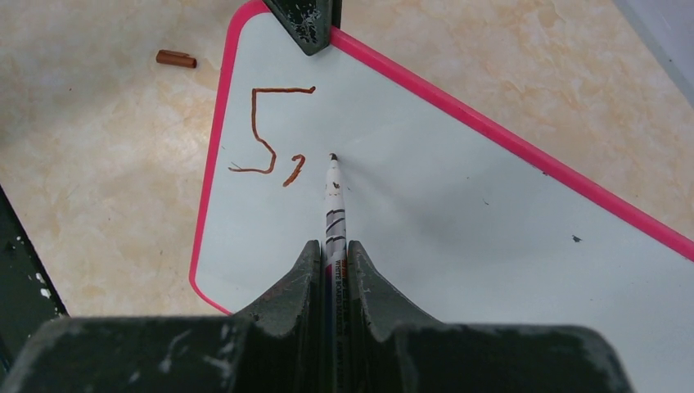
> Tell me the distance between the camera and the surface at (115, 75). I need it in cm. Answer in a sentence.
The depth is 38.6 cm.
> i need the depth for the surface at (484, 43)
I need it in cm. Tell me briefly.
Roughly 40.9 cm from the viewpoint.
> how much further back is the surface at (60, 60) compared to the surface at (571, 241)
I need it in cm. Answer in a sentence.
It's 22.3 cm deeper.
